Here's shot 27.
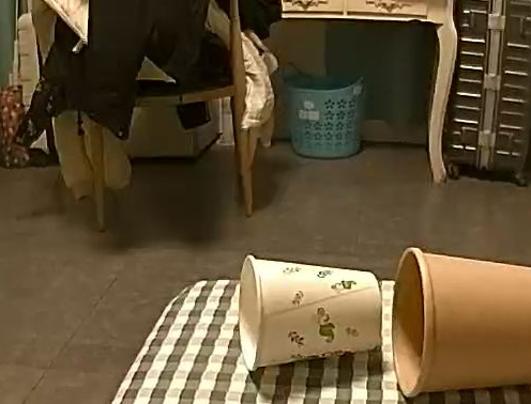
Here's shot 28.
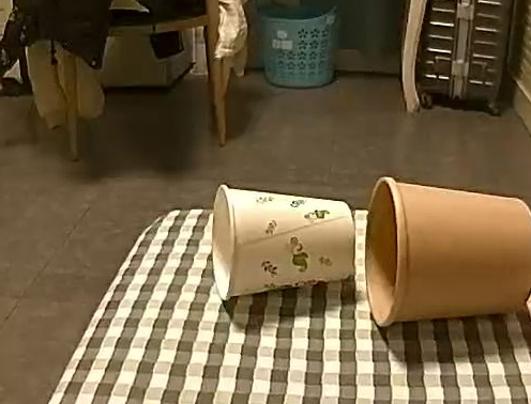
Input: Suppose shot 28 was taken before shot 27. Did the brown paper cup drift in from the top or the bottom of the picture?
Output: The top.
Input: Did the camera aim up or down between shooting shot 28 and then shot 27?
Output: Up.
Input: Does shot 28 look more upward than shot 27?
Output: No.
